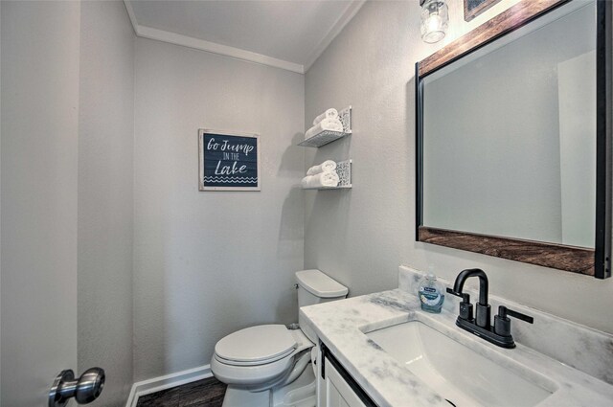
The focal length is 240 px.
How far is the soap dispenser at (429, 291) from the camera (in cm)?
88.5
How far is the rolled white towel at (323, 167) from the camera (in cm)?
151.6
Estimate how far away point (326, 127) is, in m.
1.476
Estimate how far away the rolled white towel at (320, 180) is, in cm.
148.6
